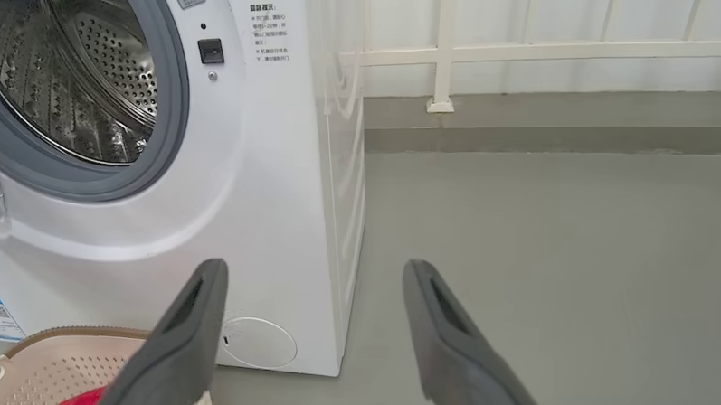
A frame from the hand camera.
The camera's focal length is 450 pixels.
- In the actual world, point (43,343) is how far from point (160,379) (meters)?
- Measured point to point, point (43,343) and point (160,379) are 0.627 meters apart.
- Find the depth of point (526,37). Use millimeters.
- Point (526,37) is at a depth of 1285 millimeters.
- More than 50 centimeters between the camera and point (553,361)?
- Yes
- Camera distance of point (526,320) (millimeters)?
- The depth of point (526,320) is 739 millimeters.
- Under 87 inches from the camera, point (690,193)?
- Yes
